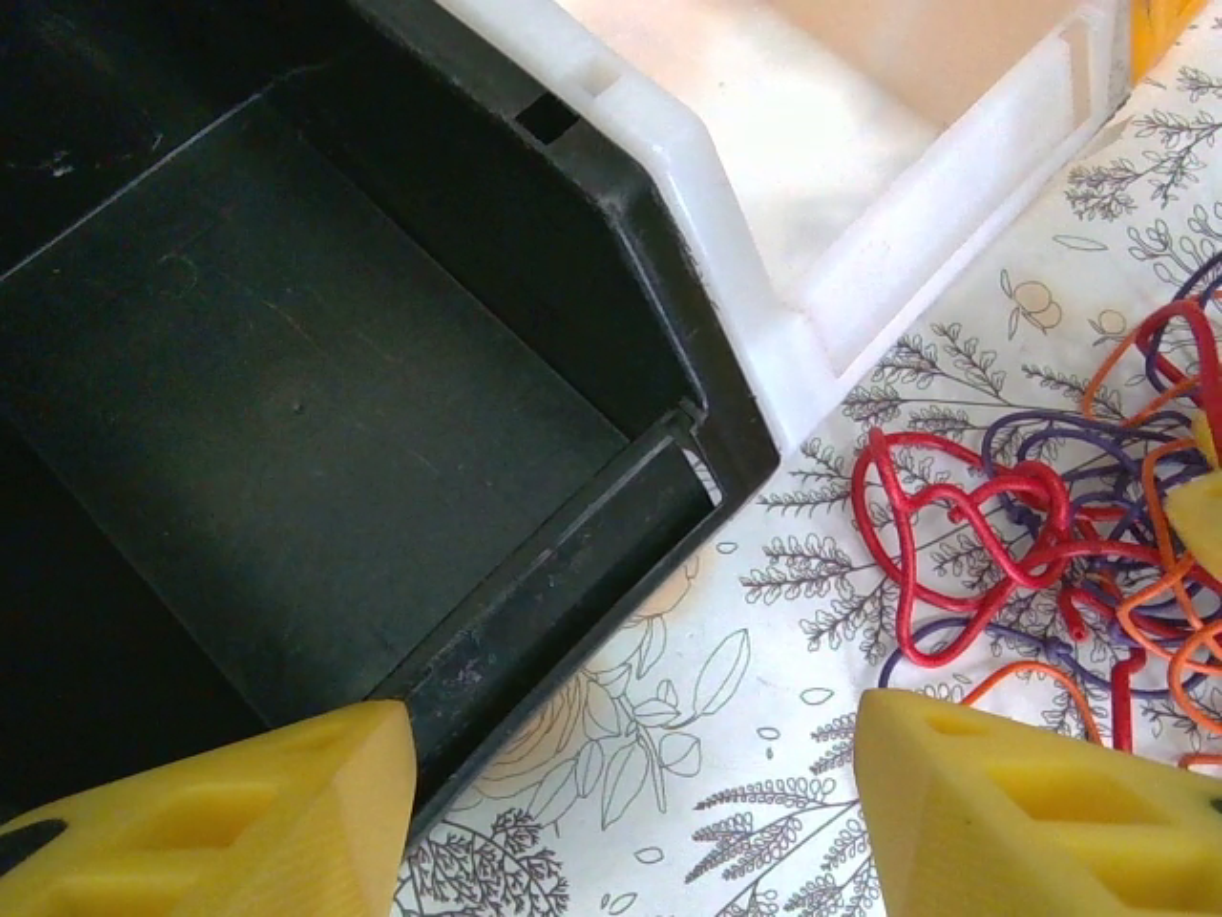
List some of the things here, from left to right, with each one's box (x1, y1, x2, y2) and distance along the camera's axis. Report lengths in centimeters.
black plastic bin: [0, 0, 775, 827], 17.6 cm
white plastic bin: [439, 0, 1130, 451], 19.4 cm
purple cord: [878, 617, 1205, 699], 16.3 cm
purple cord: [981, 409, 1207, 544], 17.4 cm
orange cord: [1115, 554, 1222, 674], 15.7 cm
orange cord: [1169, 621, 1222, 734], 15.5 cm

